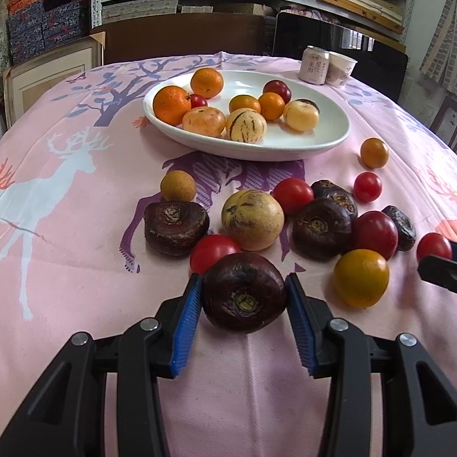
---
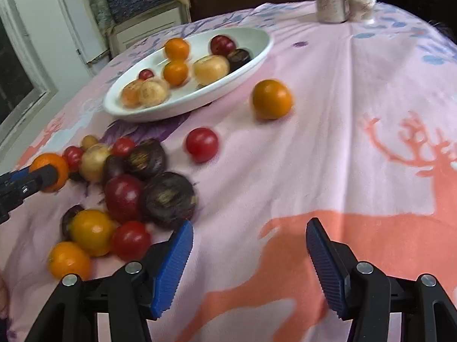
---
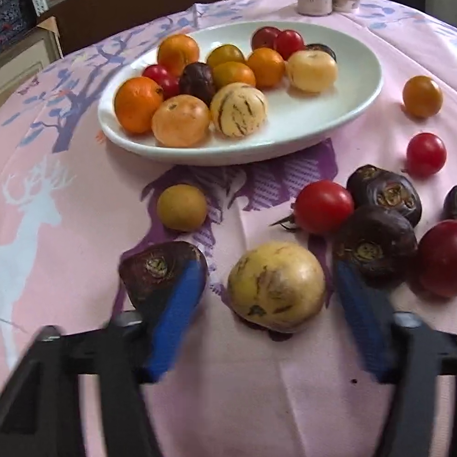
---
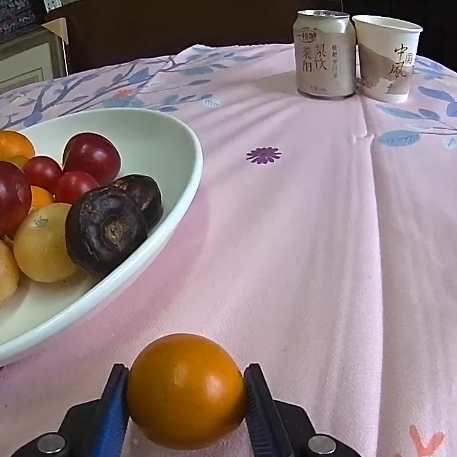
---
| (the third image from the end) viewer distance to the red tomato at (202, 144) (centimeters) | 18.2 |
